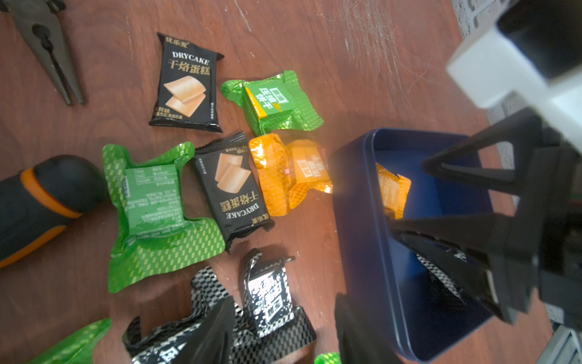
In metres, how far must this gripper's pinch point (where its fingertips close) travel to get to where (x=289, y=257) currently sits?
0.079

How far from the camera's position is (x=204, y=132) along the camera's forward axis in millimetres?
177

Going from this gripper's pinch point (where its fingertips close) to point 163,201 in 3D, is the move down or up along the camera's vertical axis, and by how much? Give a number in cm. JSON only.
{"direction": "up", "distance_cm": 4.1}

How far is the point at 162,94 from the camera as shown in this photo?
0.156 meters

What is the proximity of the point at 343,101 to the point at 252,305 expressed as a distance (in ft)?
0.751

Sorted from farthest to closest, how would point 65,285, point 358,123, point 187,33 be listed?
point 358,123 > point 187,33 > point 65,285

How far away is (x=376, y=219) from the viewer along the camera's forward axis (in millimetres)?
170

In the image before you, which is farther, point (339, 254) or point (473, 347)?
point (473, 347)

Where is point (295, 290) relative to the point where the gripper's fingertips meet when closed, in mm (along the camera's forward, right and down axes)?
(89, 8, 37)

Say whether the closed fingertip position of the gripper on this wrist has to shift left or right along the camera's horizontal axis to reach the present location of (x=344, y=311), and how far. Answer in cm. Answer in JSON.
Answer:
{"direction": "right", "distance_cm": 2.3}

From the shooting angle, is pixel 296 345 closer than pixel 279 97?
Yes

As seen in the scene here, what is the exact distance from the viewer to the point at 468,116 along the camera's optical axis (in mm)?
382

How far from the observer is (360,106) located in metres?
0.264

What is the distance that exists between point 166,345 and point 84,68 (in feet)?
0.618

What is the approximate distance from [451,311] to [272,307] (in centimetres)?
21.1

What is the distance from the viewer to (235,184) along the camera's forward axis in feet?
0.543

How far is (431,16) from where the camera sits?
0.394 m

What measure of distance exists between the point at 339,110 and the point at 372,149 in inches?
3.66

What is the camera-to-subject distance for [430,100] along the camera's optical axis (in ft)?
1.108

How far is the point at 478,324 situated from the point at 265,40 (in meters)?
0.341

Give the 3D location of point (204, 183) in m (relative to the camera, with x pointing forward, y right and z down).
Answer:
(0.155, -0.063, -0.002)

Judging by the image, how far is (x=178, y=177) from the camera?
147mm

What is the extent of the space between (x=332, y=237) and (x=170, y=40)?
21.9cm

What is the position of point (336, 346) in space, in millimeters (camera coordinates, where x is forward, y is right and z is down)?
(191, 46, 140)

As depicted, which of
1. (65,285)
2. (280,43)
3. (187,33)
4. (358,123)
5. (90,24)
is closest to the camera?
(65,285)

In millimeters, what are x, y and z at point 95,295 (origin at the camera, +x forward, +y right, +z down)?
(130, -122, 65)

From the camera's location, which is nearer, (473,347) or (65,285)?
(65,285)
